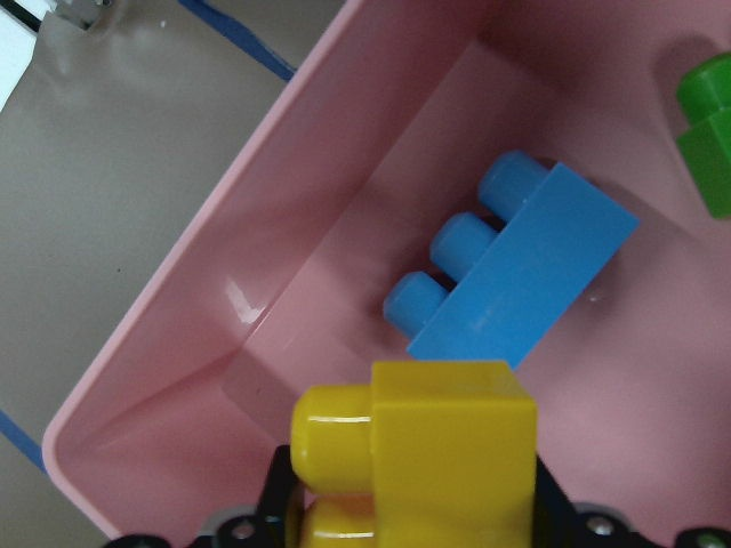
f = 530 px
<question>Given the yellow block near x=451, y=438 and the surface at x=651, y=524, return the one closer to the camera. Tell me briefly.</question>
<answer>The yellow block near x=451, y=438, it seems.</answer>
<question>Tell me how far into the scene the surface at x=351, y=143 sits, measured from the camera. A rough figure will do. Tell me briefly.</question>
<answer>20 cm.</answer>
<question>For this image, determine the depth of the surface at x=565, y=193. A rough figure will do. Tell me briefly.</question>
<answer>The camera is 20 cm from the surface at x=565, y=193.</answer>
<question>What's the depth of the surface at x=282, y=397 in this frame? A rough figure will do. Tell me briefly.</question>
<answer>27 cm or so.</answer>
